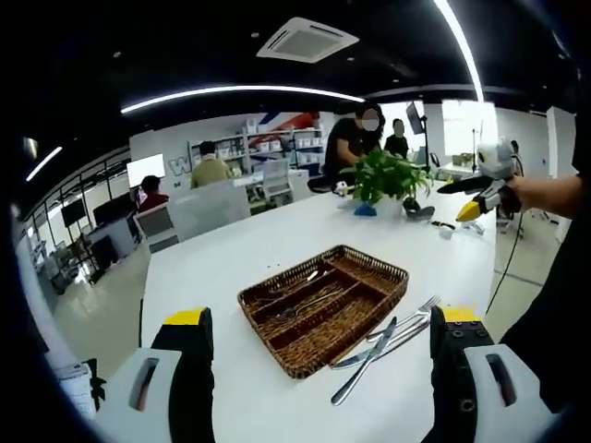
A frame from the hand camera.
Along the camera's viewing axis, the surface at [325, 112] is 5535mm out.
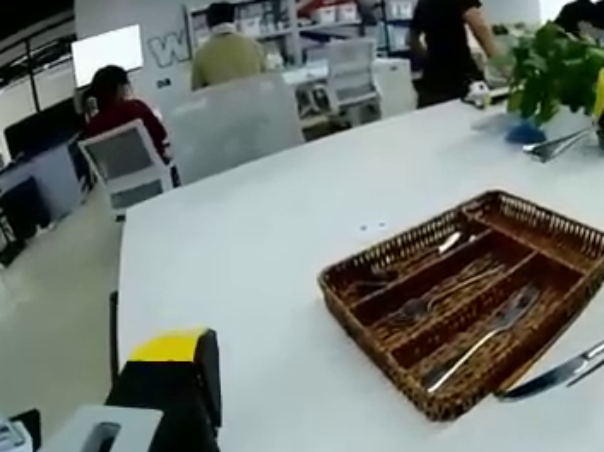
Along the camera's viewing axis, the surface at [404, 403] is 335mm out.
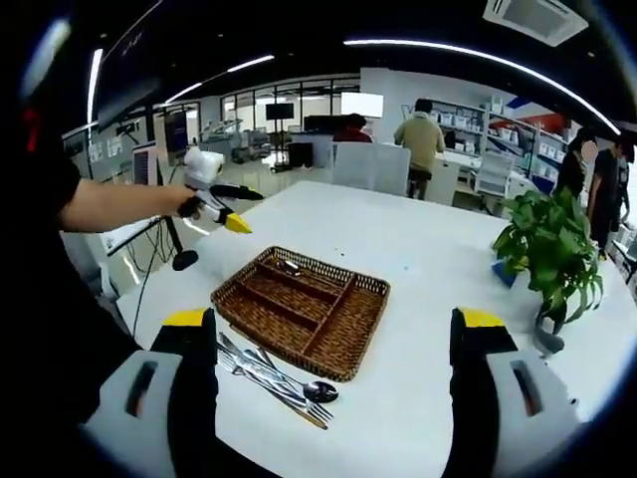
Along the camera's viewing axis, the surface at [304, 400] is 265mm out.
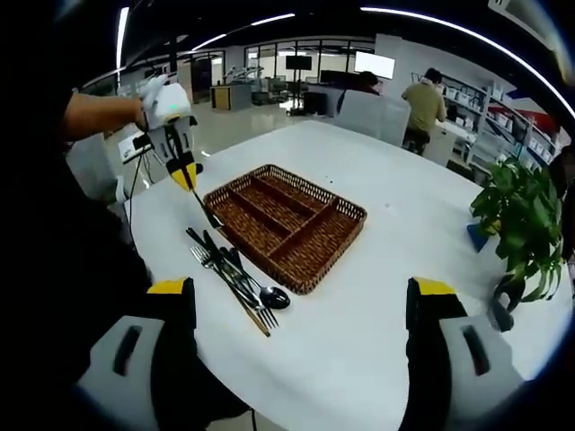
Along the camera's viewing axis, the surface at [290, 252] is 399mm out.
